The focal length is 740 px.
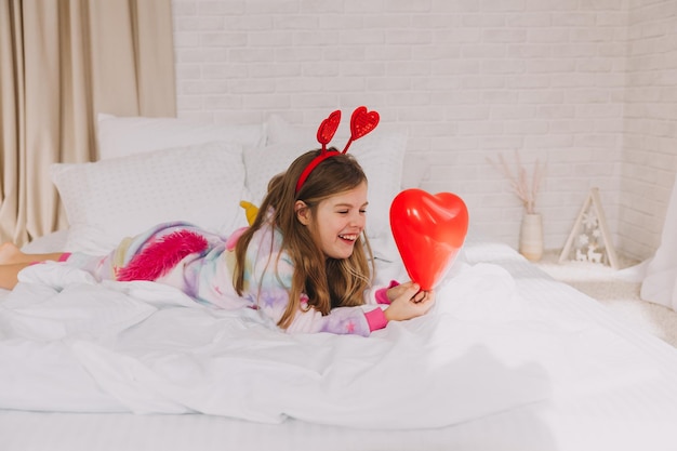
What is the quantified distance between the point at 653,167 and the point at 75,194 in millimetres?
2418

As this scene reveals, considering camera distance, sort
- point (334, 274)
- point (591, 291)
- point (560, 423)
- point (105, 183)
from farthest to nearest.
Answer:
point (591, 291)
point (105, 183)
point (334, 274)
point (560, 423)

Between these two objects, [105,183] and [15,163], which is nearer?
[105,183]

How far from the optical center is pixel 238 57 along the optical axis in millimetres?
3295

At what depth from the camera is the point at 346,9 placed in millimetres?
3291

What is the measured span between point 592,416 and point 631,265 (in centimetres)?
239

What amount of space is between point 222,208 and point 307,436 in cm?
135

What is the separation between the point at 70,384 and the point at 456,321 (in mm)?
691

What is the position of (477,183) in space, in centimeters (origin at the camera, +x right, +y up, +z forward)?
(66, 20, 349)

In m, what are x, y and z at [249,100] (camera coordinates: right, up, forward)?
(-0.40, 0.57, 3.32)

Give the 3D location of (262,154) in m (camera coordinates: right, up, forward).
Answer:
(-0.26, 0.25, 2.55)

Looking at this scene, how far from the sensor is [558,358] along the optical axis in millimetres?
1269

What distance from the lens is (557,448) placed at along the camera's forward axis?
3.59 ft

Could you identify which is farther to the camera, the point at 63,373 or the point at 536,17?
the point at 536,17

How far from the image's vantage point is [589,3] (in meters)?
3.38

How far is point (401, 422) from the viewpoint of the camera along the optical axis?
1143 mm

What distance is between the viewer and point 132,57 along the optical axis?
3182 mm

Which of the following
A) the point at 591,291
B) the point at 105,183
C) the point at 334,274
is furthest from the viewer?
the point at 591,291

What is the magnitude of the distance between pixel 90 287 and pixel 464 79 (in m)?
2.20

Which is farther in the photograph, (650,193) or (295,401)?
(650,193)

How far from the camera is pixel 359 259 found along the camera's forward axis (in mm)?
1850

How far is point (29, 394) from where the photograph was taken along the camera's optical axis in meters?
1.21

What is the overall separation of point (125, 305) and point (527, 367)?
86 cm
